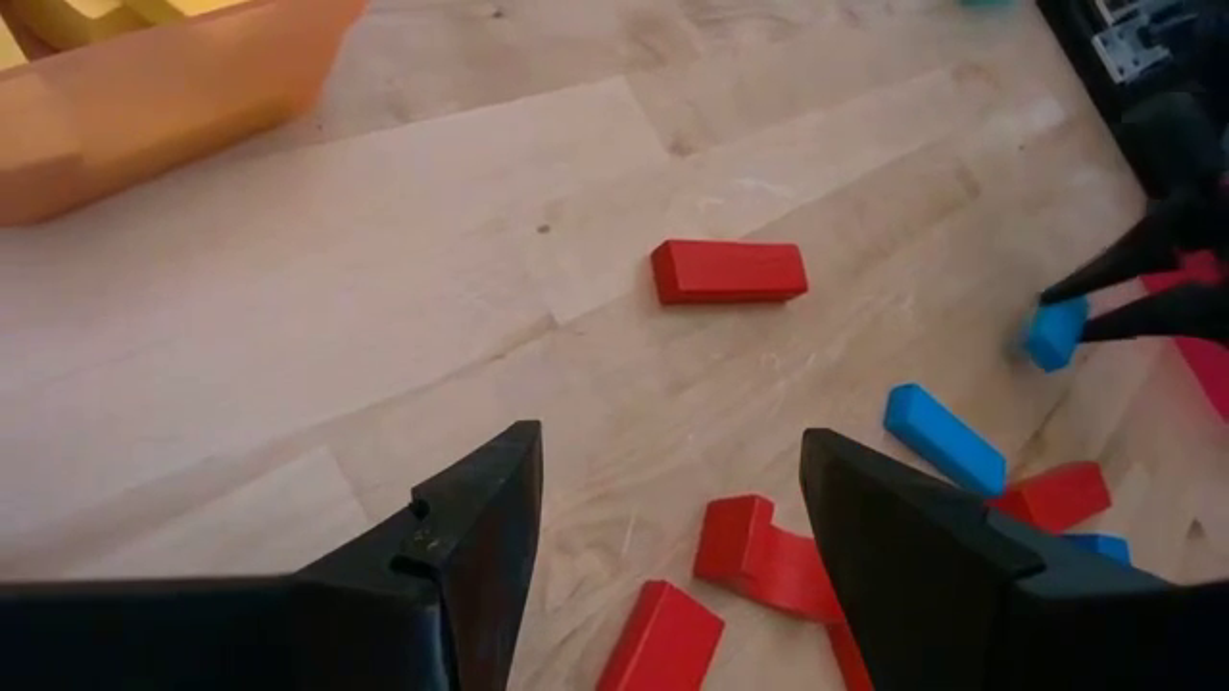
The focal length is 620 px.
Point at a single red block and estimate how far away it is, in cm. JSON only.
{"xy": [728, 271], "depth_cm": 27.3}
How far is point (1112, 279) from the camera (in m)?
0.355
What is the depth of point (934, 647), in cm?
7.1
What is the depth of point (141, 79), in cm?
14.8
